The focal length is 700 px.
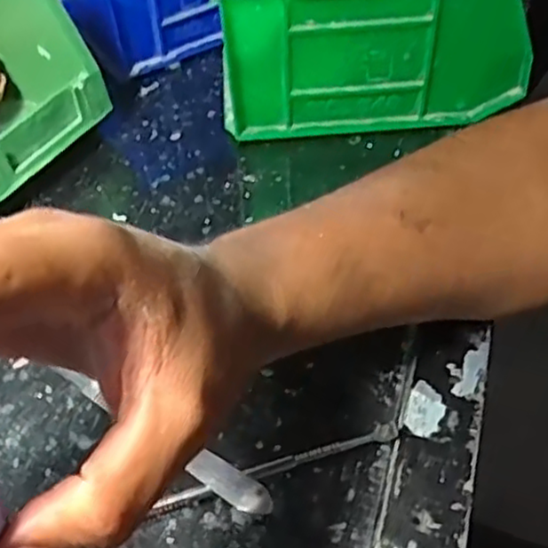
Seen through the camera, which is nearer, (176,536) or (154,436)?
(154,436)

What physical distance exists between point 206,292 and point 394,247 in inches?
3.38

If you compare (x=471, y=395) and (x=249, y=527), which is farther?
(x=471, y=395)

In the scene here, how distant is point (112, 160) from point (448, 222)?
0.732 feet

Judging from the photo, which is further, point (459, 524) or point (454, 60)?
point (454, 60)

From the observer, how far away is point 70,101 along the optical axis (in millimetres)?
397

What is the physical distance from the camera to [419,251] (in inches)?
10.63

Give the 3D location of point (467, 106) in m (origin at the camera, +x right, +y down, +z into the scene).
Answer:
(0.111, -0.095, 0.418)

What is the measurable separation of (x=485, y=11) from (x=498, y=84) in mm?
50

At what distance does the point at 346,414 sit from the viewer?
29.3 centimetres

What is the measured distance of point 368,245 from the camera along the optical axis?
0.853 ft

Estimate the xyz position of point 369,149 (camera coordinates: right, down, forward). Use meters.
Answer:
(0.055, -0.070, 0.416)

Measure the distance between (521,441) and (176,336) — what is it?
43.01 inches

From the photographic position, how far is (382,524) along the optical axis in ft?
0.856

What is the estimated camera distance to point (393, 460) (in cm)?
27.9

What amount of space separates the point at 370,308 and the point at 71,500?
0.462ft

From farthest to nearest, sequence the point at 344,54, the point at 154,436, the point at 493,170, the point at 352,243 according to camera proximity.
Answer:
the point at 344,54 → the point at 493,170 → the point at 352,243 → the point at 154,436

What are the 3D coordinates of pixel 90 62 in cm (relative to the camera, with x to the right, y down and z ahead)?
(-10.2, -11.5, 40.1)

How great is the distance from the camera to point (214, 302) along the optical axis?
21.2 cm

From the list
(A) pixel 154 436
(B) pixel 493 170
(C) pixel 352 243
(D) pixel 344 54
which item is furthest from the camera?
(D) pixel 344 54

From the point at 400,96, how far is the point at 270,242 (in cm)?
19.0

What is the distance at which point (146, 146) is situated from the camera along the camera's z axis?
0.428m

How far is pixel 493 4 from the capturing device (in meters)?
0.370
